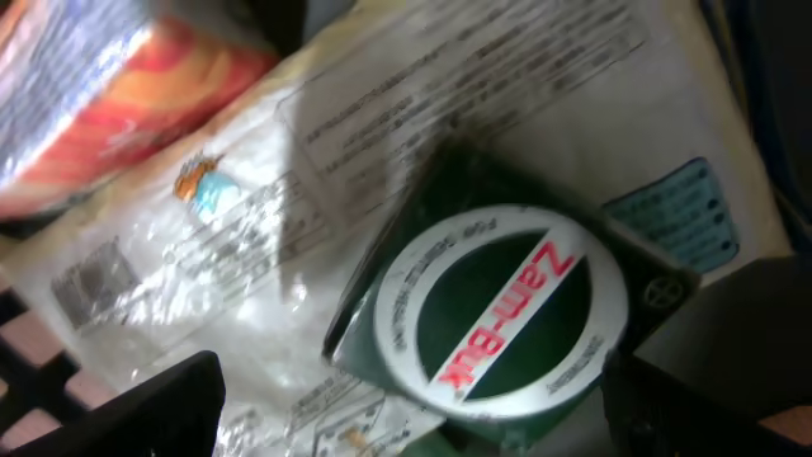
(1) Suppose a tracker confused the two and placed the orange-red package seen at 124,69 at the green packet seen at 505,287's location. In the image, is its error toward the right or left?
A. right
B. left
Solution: A
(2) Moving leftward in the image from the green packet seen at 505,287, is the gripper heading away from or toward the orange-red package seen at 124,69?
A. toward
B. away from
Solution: A
